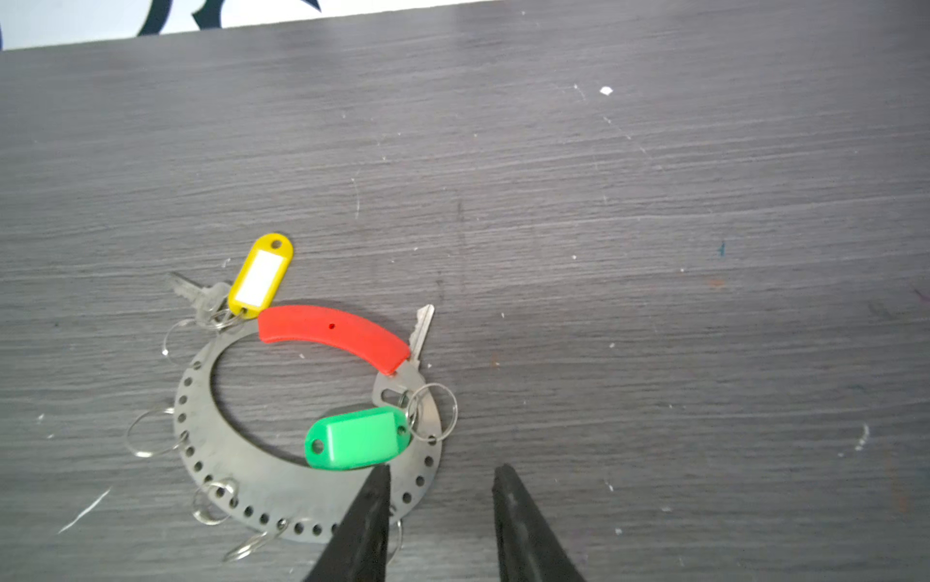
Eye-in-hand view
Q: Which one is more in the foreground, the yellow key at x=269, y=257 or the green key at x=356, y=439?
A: Looks like the green key.
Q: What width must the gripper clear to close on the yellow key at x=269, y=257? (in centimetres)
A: Roughly 2.3 cm.
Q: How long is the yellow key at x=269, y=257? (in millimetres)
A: Best guess, 48 mm.
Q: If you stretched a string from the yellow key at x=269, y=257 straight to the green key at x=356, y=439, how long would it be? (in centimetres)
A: Just about 10.7 cm.
